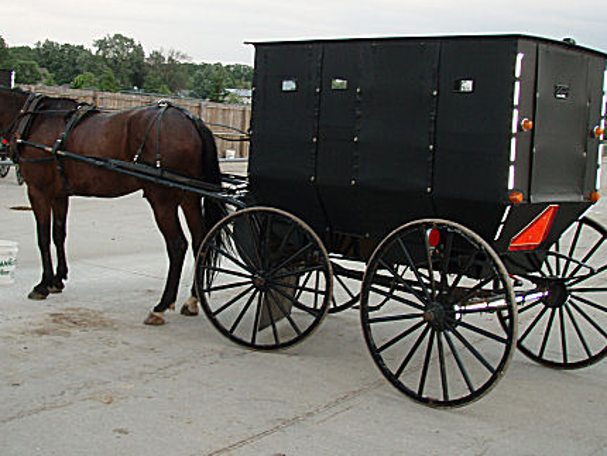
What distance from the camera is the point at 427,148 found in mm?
5733

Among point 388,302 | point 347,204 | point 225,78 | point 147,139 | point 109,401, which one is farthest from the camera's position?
point 225,78

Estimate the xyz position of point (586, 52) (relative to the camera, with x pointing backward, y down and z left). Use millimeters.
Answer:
(-6117, -1318, -2127)

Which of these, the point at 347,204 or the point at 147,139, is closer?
the point at 347,204

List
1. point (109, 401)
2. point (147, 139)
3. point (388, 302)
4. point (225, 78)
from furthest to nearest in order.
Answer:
point (225, 78) → point (388, 302) → point (147, 139) → point (109, 401)

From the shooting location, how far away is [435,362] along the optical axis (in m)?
6.79

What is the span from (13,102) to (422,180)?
5.01 m

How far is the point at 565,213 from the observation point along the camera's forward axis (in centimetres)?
632

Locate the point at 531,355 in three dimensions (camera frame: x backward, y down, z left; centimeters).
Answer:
(-694, 107, -192)

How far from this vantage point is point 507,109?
540cm

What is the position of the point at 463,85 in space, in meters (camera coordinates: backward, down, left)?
(-5.56, -0.98, -1.10)

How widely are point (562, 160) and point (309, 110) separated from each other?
6.38ft

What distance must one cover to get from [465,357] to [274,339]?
1654 mm

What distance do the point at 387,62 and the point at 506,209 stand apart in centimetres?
139

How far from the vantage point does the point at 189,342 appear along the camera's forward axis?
6.95m

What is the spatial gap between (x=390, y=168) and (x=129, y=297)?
3.77 meters

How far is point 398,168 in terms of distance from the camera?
19.3 ft

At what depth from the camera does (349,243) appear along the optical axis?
683cm

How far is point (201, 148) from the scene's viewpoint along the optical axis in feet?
25.0

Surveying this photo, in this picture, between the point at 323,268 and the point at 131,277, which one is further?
the point at 131,277

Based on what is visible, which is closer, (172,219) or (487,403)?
(487,403)

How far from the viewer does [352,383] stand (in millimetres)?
6128

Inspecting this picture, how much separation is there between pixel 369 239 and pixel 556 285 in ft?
5.60
